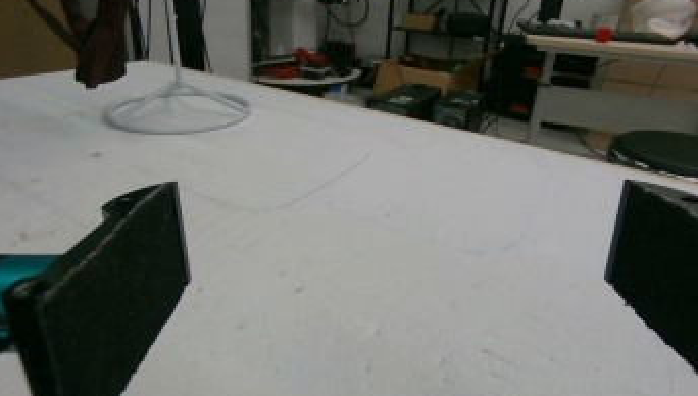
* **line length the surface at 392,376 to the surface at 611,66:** 96.1 inches.
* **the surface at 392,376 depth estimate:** 6.4 inches.
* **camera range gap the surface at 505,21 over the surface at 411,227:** 102.3 inches.
